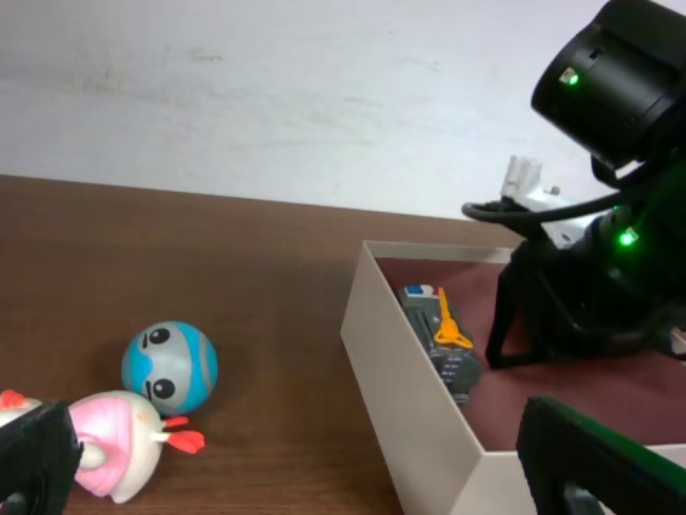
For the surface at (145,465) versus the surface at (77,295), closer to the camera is the surface at (145,465).
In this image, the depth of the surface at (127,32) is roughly 49.3 centimetres.
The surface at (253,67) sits 53.7 centimetres from the camera.
